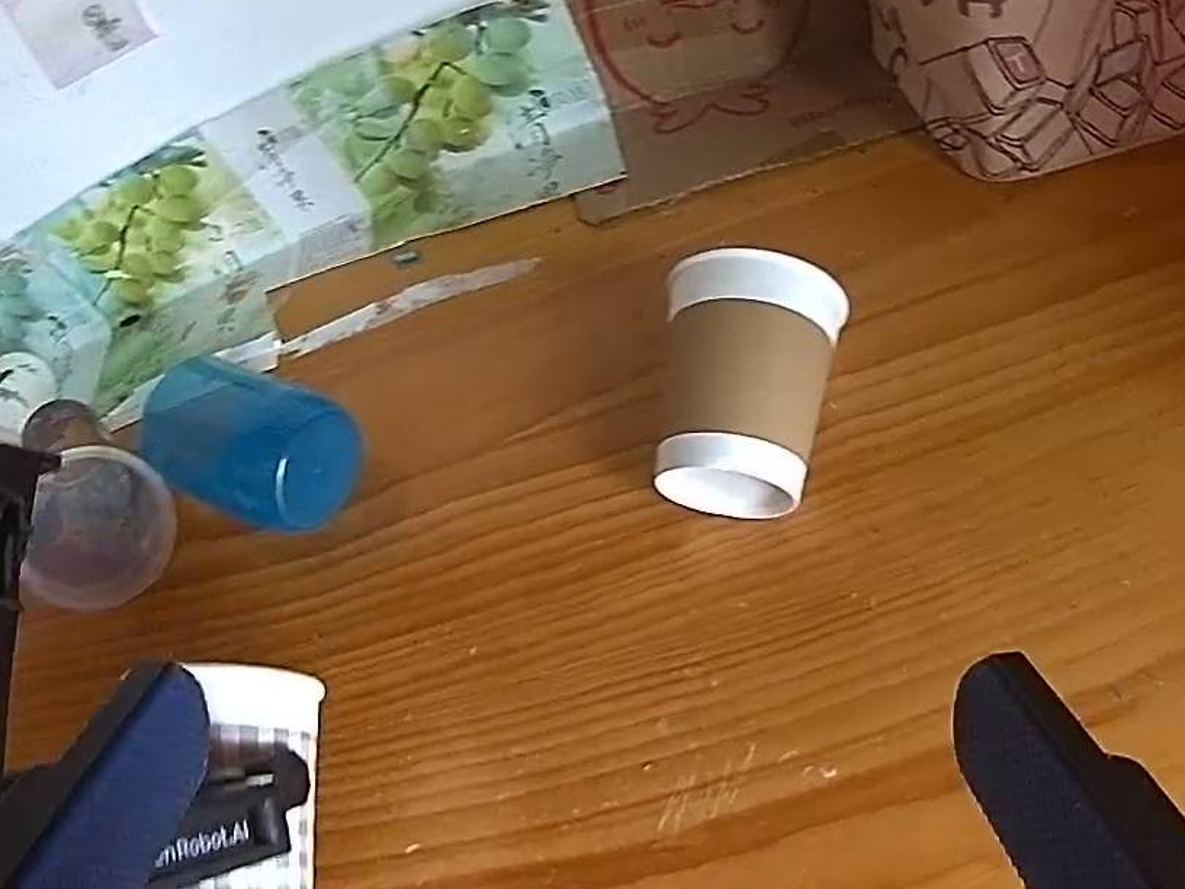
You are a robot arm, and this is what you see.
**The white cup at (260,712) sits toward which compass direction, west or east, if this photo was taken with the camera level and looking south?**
east

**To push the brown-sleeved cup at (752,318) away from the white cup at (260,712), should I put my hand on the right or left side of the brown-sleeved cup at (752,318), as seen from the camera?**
left

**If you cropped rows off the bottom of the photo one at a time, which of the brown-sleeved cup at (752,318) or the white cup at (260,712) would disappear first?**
the white cup

